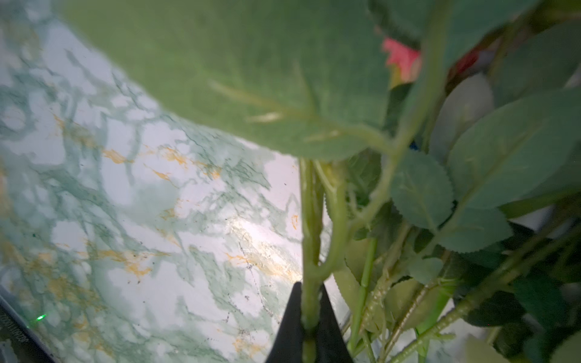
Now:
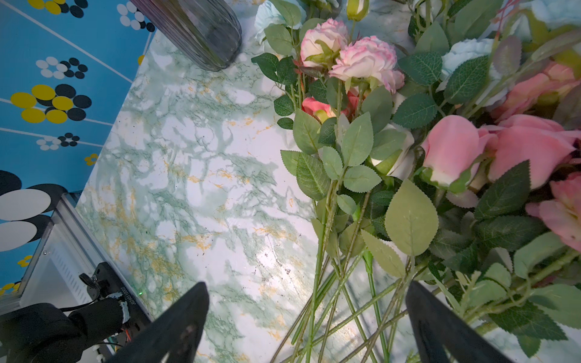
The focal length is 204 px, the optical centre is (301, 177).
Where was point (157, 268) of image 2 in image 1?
[59, 293]
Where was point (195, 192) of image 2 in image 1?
[119, 180]
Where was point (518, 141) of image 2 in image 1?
out of view
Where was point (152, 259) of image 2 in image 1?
[50, 278]
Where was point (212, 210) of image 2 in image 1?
[152, 216]
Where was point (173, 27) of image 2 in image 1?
out of view
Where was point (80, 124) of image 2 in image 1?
out of view
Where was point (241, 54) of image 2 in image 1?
out of view
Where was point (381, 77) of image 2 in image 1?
out of view
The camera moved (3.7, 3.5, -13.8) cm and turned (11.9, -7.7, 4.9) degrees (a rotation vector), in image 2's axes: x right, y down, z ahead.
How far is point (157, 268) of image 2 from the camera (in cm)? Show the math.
Same point in image 1: (59, 293)
Lens distortion: small, but non-square pixels can throw off triangulation
Estimated depth ≈ 36.5 cm
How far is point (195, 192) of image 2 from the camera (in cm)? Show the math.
Same point in image 1: (119, 180)
Lens distortion: small
Corrected for the turn = (119, 180) rotated by (-11.9, 7.7, -4.9) degrees = (161, 234)
Shift in y = 234 - 192 = 42 px
Pixels from centre = 234 - 177 = 57 px
Depth = (focal length * move down - pixels from centre * move ahead) / shift = (204 * 3.5 - 57 * (-13.8)) / 42 = (714 - (-786.6)) / 42 = 1500.6 / 42 = 35.7 cm
